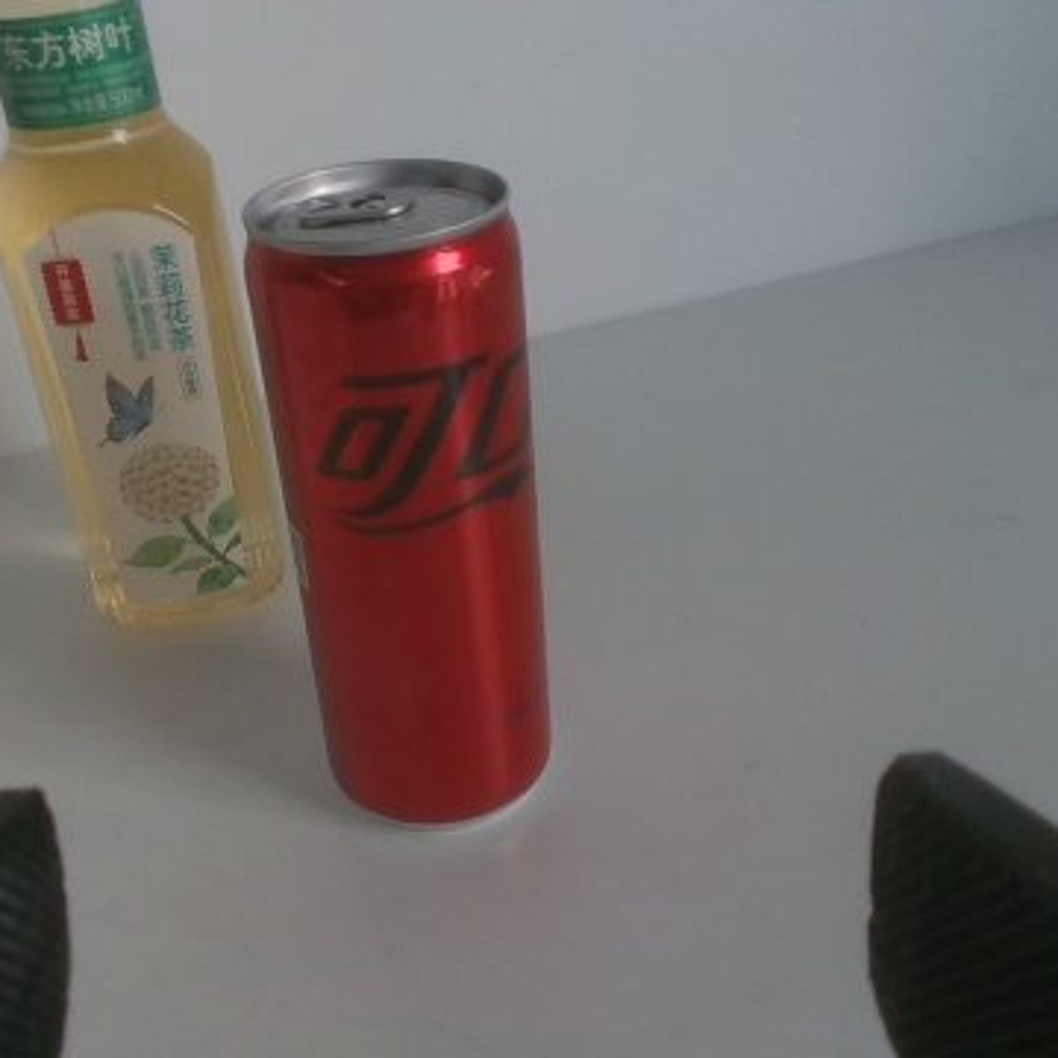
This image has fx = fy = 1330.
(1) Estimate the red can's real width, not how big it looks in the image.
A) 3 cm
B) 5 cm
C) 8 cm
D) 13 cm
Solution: B
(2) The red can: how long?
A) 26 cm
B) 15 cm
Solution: B
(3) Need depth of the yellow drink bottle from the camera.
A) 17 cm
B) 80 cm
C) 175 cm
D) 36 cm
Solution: D
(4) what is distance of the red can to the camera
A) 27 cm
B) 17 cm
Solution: A
